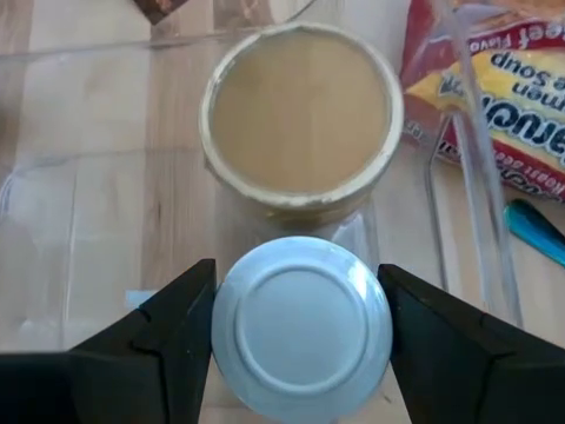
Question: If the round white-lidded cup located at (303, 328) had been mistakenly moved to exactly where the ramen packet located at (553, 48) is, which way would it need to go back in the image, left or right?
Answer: left

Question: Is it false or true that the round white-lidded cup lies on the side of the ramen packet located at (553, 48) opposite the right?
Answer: true

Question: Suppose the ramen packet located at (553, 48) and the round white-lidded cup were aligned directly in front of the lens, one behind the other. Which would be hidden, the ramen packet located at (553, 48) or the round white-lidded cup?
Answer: the ramen packet

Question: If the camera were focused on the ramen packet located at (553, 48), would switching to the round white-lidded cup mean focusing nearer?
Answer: yes

